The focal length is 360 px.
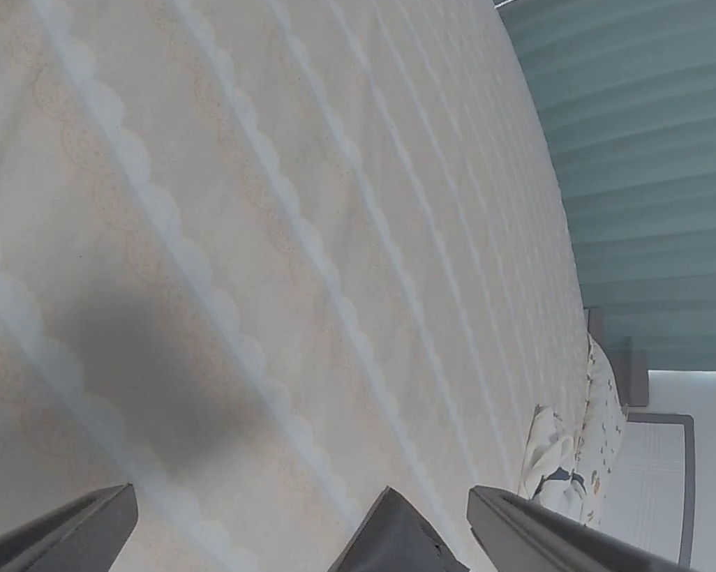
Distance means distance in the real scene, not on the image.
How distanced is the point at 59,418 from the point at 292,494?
136 millimetres

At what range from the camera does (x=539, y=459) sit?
0.54 metres

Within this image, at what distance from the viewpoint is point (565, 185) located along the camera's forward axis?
1.37 meters

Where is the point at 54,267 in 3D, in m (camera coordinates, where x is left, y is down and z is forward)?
(0.116, -0.010, 0.110)

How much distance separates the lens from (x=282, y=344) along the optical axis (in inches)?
7.72

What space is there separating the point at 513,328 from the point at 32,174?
562mm

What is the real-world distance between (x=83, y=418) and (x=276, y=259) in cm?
12.6

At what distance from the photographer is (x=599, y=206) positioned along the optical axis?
1338 millimetres

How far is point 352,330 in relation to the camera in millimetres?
242

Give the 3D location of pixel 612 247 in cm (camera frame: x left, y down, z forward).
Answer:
(-107.2, -17.7, 138.9)

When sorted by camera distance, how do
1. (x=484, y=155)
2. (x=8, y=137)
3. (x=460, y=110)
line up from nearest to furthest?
(x=8, y=137) < (x=460, y=110) < (x=484, y=155)

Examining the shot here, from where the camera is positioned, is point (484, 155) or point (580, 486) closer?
point (484, 155)

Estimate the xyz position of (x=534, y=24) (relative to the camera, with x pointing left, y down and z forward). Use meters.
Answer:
(-0.655, -0.934, 1.101)

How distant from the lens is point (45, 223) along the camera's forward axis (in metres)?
0.11

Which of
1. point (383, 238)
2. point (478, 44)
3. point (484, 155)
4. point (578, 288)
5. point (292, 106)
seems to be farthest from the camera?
point (578, 288)

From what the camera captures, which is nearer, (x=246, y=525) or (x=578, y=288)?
(x=246, y=525)

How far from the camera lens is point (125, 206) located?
13.6cm

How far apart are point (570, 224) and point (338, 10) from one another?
1476mm

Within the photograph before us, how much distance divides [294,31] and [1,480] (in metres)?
0.31

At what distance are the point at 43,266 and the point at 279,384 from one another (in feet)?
0.43

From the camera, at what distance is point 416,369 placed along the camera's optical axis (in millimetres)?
303

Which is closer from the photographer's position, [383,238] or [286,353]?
[286,353]

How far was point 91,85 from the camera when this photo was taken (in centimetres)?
12.5
